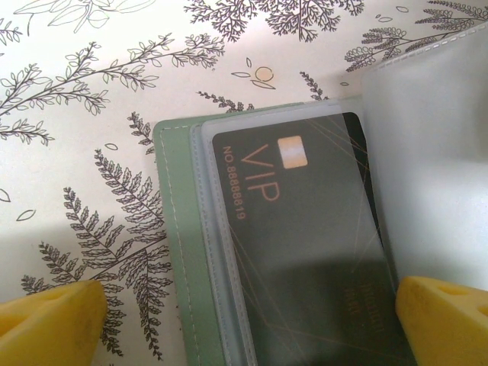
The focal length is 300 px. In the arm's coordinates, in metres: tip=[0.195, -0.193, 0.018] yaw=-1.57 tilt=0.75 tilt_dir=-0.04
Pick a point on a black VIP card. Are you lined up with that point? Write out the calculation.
Black VIP card: at (305, 244)
Going straight down, the gripper lands at: (252, 292)
Gap right in the image: about 0.017 m
Gap up in the image: about 0.014 m
Image right, in the arm's axes = (cos(yaw), sin(yaw)) = (cos(-1.57), sin(-1.57)) = (0.001, -1.000)
Image up, in the arm's axes = (-sin(yaw), cos(yaw)) = (1.000, 0.001)
Move = gap right * image right + gap up * image up = 0.017 * (0.001, -1.000) + 0.014 * (1.000, 0.001) = (0.014, -0.017) m
New position = tip + move = (0.195, -0.193) + (0.014, -0.017) = (0.209, -0.210) m
Distance to move = sqrt(0.014^2 + (-0.017)^2) = 0.022 m
Lined up (within 0.02 m)? 0.022 >= 0.02, so no
